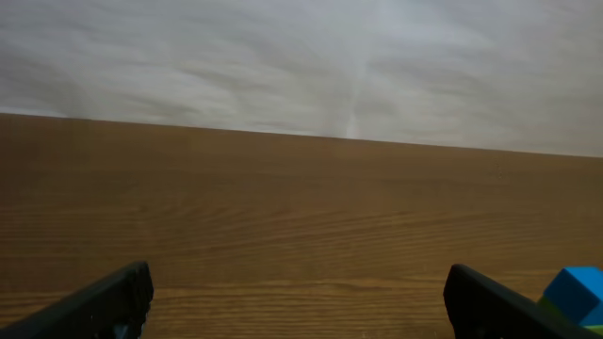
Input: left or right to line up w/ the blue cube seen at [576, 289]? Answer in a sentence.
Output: To center on the blue cube seen at [576, 289], the arm must translate right.
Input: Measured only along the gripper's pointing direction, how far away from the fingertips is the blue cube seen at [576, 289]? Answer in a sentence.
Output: Looking down the gripper's axis, the fingertips are behind the blue cube seen at [576, 289] by 9.4cm.
